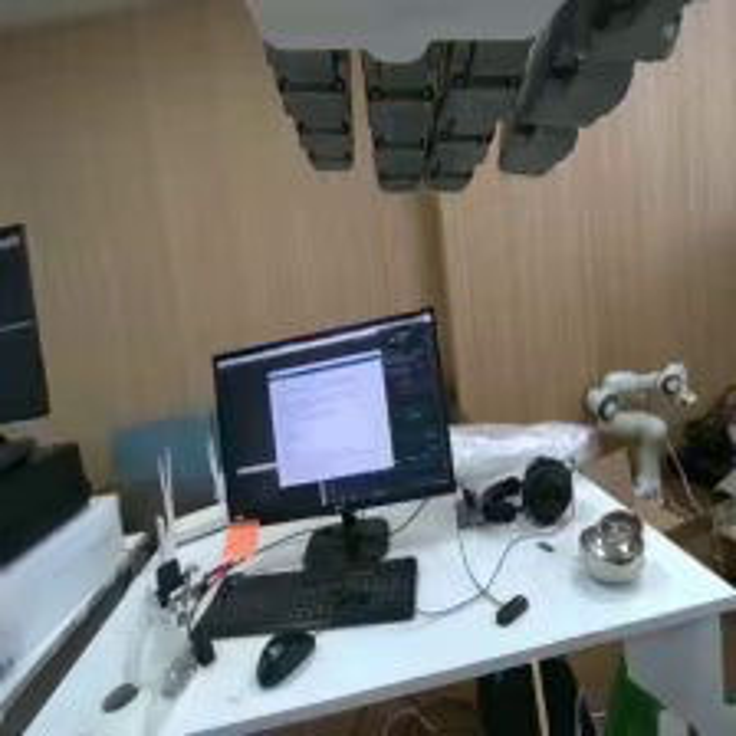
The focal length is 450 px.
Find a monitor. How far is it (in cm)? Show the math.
Position in the image: (333, 415)
Endpoints: (221, 454), (446, 429)
Span in the image = √((446 − 221)² + (454 − 429)²) = 226 px
Real span ≈ 53.0 cm
Distance from the camera = focal length × real span ÷ span in the image = 450 × 53.0 ÷ 226 = 105.5 cm
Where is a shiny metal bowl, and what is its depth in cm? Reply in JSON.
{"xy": [612, 553], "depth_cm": 80.3}
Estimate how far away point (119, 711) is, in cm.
73.1
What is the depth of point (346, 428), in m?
1.046
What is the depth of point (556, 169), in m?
2.531
